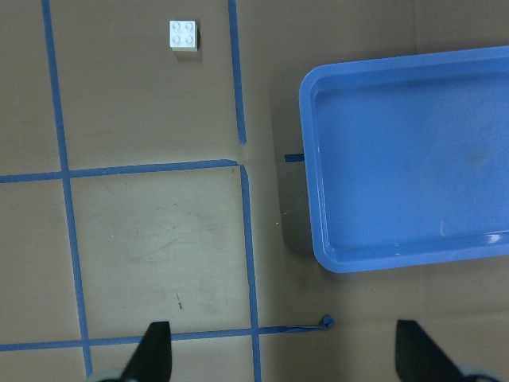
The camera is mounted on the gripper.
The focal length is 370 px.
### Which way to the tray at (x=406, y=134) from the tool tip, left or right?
right

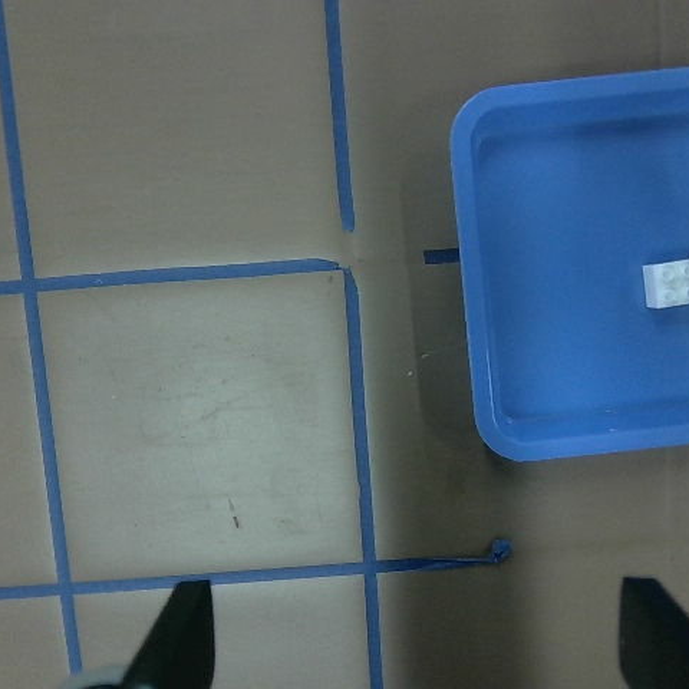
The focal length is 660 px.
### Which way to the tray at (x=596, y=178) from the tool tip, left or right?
right

